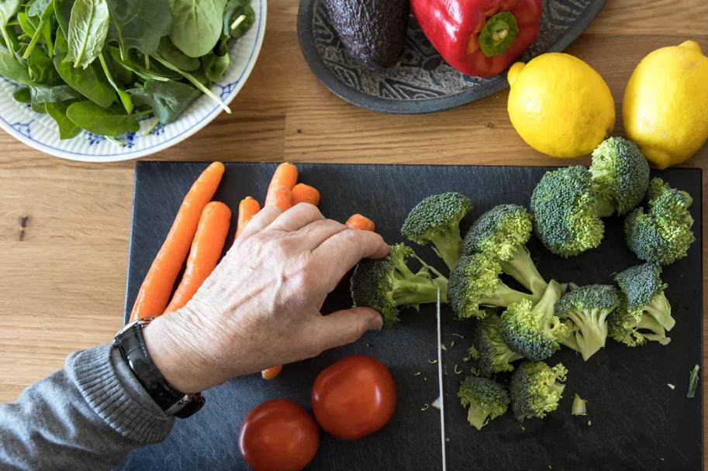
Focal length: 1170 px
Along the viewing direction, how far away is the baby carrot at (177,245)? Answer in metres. 0.805 m
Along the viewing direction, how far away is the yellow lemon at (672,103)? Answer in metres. 0.769 m
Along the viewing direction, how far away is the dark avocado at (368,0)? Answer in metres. 0.799 m
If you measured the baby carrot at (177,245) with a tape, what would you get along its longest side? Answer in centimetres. 12.1 cm
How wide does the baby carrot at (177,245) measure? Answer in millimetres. 18 mm
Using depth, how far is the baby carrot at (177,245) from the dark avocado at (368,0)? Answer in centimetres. 21.3 cm
